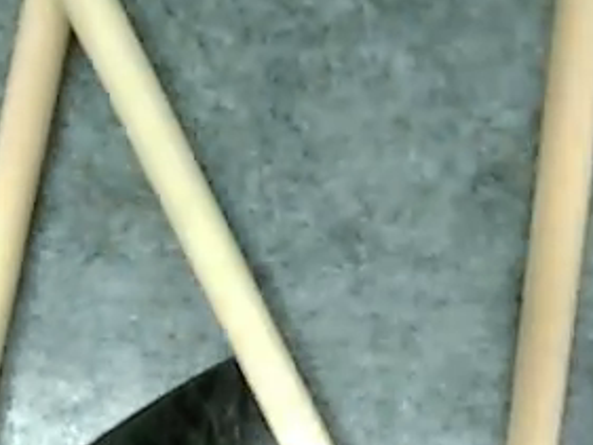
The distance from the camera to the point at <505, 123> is 5.0 in.
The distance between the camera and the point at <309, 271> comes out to 5.3 in.
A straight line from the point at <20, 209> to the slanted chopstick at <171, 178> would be 0.9 in long.
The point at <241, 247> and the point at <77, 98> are 1.2 in apart.
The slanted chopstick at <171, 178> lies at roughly 5.0 in from the camera.
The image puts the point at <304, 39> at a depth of 5.0 in.
